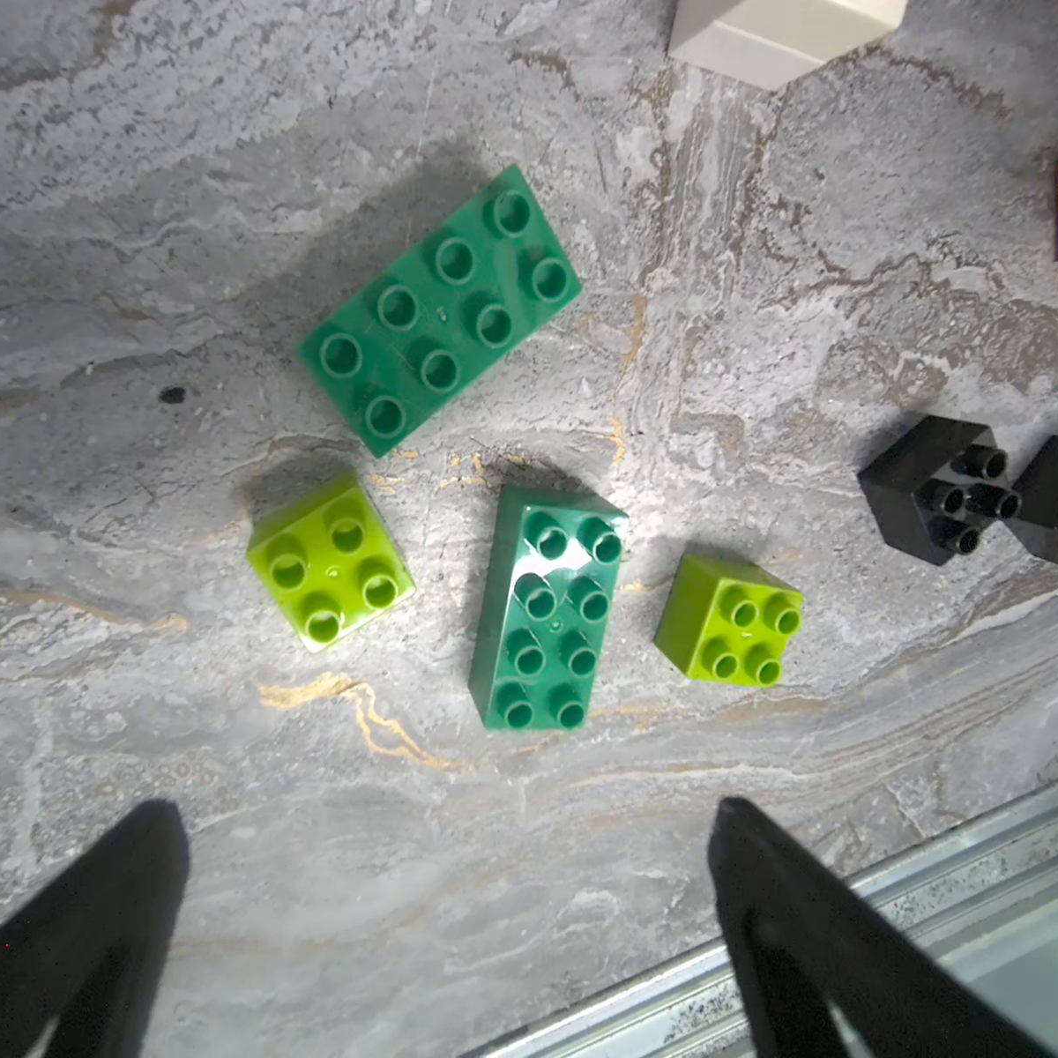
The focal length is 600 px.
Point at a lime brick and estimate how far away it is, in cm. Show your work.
Location: (323, 553)
Edge pixels: (273, 597), (385, 529)
Size in the image = sqrt((385 - 273)**2 + (597 - 529)**2) = 131 px
Physical size ~ 3.0 cm
Distance = focal length * physical size / size in the image = 600 * 3.0 / 131 = 13.7 cm
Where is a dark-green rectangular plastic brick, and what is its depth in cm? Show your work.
Location: (481, 284)
Edge pixels: (335, 404), (549, 227)
Size in the image = sqrt((549 - 335)**2 + (404 - 227)**2) = 278 px
Physical size ~ 6.1 cm
Distance = focal length * physical size / size in the image = 600 * 6.1 / 278 = 13.2 cm
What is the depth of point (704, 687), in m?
0.205
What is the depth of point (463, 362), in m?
0.137
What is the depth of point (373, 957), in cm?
20.5
